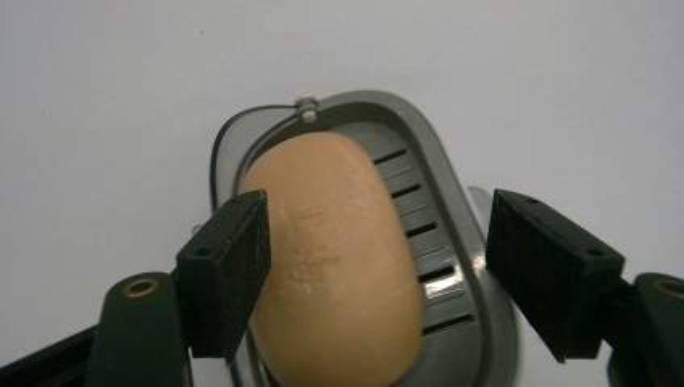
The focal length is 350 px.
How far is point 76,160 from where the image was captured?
182 millimetres

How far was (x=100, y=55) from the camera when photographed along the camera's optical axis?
0.713 feet

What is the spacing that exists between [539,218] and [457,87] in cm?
16.2

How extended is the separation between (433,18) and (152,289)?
256 mm

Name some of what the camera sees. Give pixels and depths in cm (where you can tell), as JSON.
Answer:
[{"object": "soap", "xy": [336, 266]}, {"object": "grey slotted dish", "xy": [450, 200], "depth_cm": 12.3}]

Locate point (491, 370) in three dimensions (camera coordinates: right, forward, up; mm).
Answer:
(43, 101, -51)

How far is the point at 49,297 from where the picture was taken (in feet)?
0.49

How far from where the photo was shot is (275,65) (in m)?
0.22

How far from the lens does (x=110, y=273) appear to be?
156mm

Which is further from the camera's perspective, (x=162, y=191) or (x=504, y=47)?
(x=504, y=47)

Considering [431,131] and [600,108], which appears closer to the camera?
[431,131]

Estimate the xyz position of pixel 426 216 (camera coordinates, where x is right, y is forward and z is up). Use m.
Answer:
(0.031, 0.131, -0.009)

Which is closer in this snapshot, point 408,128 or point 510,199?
point 510,199

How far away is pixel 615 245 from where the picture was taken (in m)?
0.18

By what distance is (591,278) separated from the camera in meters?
0.06

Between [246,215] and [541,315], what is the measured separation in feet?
0.23

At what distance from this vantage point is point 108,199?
0.17m

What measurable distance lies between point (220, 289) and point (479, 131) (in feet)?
0.60
